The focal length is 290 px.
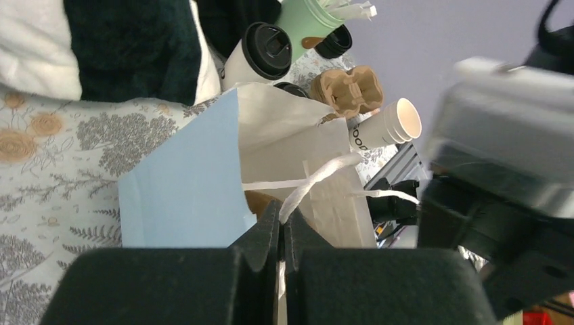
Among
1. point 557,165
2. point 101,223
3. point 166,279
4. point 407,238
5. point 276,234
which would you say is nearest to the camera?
point 166,279

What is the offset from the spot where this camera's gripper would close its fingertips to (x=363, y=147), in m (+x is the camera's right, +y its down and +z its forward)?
(0.181, -0.061, 0.544)

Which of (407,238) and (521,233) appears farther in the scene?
(407,238)

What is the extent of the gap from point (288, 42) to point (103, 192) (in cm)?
33.9

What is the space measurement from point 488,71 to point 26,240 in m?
0.423

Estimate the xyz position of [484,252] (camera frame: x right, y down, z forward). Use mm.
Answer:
(91, 41, 134)

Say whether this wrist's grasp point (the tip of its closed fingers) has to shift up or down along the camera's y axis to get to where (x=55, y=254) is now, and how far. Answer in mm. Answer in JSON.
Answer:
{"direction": "down", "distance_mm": 81}

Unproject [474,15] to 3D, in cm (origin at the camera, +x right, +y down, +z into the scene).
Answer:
(42.1, -33.8, 64.9)

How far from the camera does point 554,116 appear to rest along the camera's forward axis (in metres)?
0.070

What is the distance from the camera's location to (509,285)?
12.7 centimetres

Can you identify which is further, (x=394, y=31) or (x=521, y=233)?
(x=394, y=31)

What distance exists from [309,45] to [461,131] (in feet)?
1.781

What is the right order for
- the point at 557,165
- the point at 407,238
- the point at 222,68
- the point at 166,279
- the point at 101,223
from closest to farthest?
1. the point at 166,279
2. the point at 557,165
3. the point at 101,223
4. the point at 222,68
5. the point at 407,238

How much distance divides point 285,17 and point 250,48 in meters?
0.166

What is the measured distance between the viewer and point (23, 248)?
30.8 cm

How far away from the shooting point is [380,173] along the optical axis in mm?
747

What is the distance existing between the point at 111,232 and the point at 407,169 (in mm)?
736

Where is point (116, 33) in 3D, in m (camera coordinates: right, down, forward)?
(-0.186, -0.142, 0.311)

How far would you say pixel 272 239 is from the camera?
0.092 m

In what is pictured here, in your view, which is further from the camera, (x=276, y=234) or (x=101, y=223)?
(x=101, y=223)

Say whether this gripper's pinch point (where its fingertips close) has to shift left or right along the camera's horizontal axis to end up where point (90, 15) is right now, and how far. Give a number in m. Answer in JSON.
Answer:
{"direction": "left", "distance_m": 0.195}

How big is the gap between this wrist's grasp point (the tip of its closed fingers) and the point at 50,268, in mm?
323

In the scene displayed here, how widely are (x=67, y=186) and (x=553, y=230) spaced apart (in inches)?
17.05

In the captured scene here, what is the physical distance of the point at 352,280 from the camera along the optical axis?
0.103 ft

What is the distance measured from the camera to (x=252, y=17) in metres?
0.512

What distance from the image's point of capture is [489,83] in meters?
0.077

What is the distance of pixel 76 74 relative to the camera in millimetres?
325
